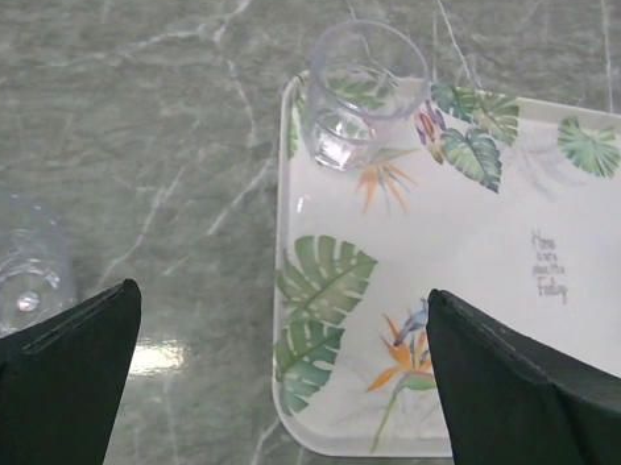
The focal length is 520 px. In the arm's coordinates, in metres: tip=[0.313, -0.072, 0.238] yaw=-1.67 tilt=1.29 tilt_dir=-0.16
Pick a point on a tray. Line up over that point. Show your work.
Tray: at (575, 221)
Where the gripper would land: (218, 386)
Gap right in the image: about 0.301 m
Gap up in the image: about 0.153 m
Image right, in the arm's axes = (cos(yaw), sin(yaw)) = (cos(-1.67), sin(-1.67)) = (-0.099, -0.995)
Image up, in the arm's axes = (-sin(yaw), cos(yaw)) = (0.995, -0.099)
Move = gap right * image right + gap up * image up = 0.301 * (-0.099, -0.995) + 0.153 * (0.995, -0.099) = (0.122, -0.315) m
Target = tip + move = (0.313, -0.072) + (0.122, -0.315) = (0.435, -0.387) m
Distance to move = sqrt(0.122^2 + (-0.315)^2) = 0.338 m
Lined up before moving (within 0.02 m)? 0.338 >= 0.02, so no
